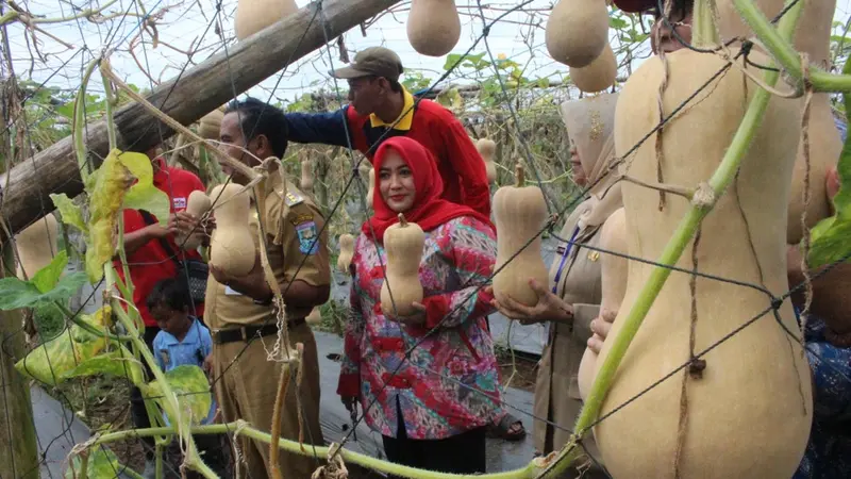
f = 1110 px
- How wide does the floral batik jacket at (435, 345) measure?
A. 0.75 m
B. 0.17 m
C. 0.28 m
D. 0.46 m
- D.
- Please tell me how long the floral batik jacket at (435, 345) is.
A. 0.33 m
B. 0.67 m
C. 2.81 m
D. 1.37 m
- B.
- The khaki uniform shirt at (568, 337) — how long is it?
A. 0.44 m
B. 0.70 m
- B.
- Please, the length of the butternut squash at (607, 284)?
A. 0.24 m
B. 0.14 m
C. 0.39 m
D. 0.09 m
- C.
